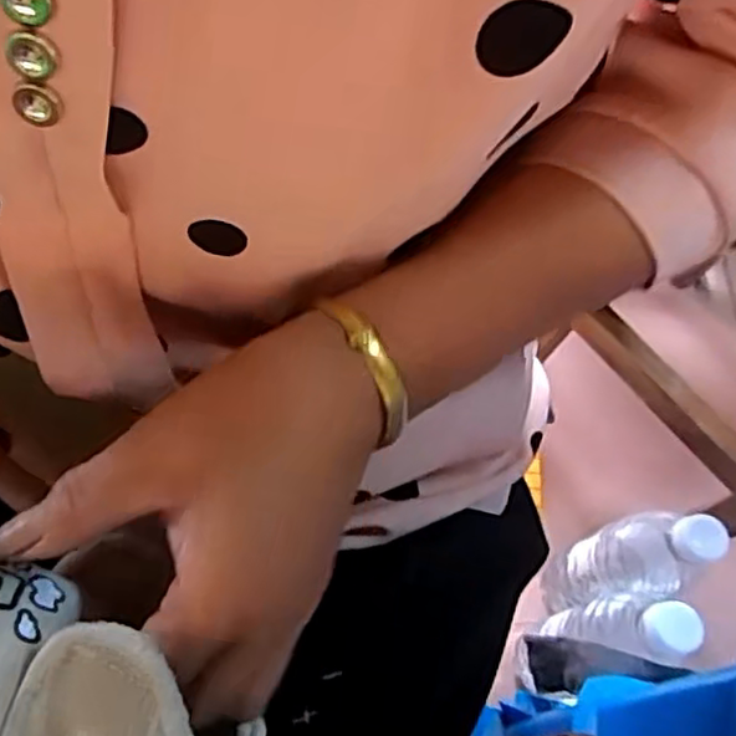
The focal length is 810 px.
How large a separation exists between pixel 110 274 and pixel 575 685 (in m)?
0.468

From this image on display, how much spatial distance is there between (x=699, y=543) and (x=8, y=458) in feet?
1.515

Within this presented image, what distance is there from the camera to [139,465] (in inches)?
8.76

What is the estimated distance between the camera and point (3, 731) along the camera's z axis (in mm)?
203

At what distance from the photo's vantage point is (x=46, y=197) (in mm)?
216

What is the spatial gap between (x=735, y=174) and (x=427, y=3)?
0.453 feet

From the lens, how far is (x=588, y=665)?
0.573 metres

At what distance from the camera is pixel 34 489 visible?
30.2 centimetres

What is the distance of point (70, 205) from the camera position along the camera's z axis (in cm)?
21.9

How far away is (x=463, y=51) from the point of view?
18.1 cm

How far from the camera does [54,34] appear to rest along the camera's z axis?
0.561ft

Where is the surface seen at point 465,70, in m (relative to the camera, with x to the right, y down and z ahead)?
(0.018, -0.065, 0.185)

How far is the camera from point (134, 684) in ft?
0.665

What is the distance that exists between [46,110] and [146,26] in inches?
1.34

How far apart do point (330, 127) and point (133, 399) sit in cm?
11.3

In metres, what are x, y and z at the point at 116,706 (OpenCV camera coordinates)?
(-0.068, 0.089, 0.203)

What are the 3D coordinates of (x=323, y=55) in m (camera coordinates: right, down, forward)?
(-0.012, -0.069, 0.181)

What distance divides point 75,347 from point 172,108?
8.6cm
